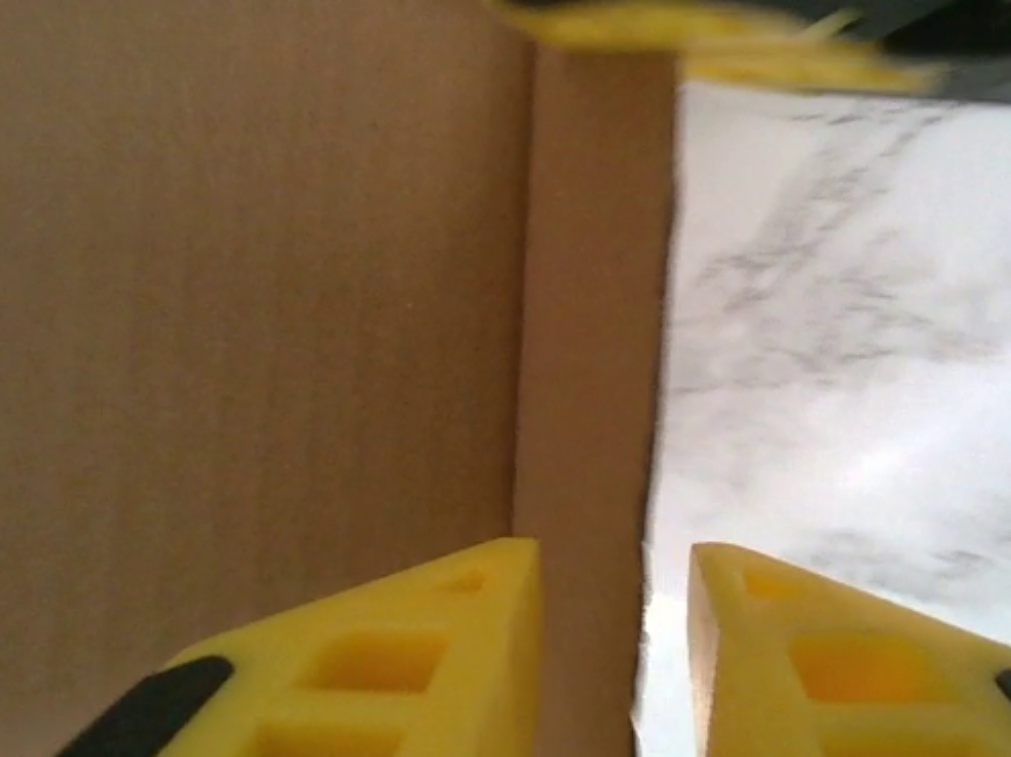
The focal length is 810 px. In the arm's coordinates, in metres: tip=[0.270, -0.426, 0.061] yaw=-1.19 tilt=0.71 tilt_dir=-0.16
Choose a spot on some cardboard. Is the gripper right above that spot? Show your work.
Cardboard: pixel (251, 120)
Spot straight below the gripper: (503, 520)
Gap right in the picture ≈ -0.044 m
Gap up in the picture ≈ 0.065 m
Picture right, in the arm's axes = (cos(yaw), sin(yaw)) = (cos(-1.19), sin(-1.19)) = (0.372, -0.928)
Picture up, in the arm's axes = (-sin(yaw), cos(yaw)) = (0.928, 0.372)
Move = gap right × picture right + gap up × picture up = -0.044 × (0.372, -0.928) + 0.065 × (0.928, 0.372) = (0.044, 0.065) m
Target = tip + move = (0.270, -0.426) + (0.044, 0.065) = (0.314, -0.361) m
Length of the move = √(0.044² + 0.065²) = 0.078 m
Lined up (within 0.02 m)? 0.078 ≥ 0.02, so no
